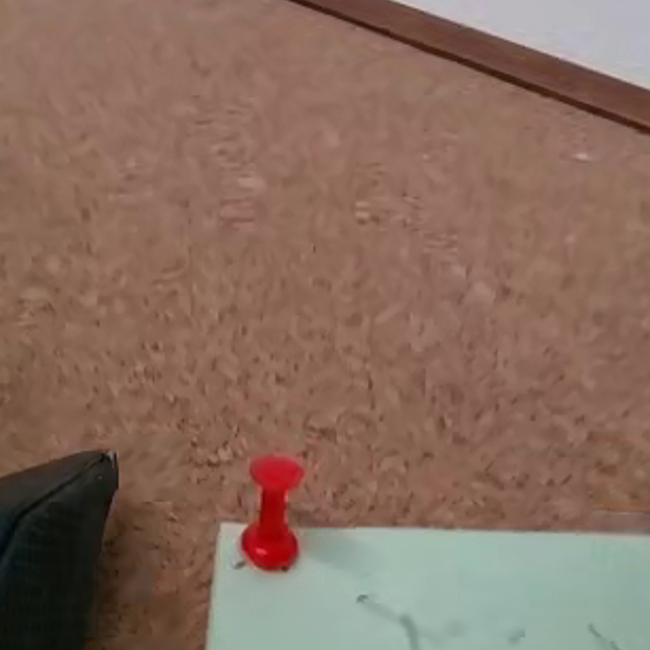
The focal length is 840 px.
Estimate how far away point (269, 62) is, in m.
0.211
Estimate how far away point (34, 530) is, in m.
0.078
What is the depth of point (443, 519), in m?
0.111
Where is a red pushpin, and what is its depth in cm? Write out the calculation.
Position in the image: (267, 538)
Edge pixels: (268, 568), (274, 456)
Apparent size = sqrt((274 - 268)**2 + (568 - 456)**2) = 112 px
Real size ~ 1.4 cm
Distance from the camera = focal length * real size / apparent size = 840 * 1.4 / 112 = 10.5 cm
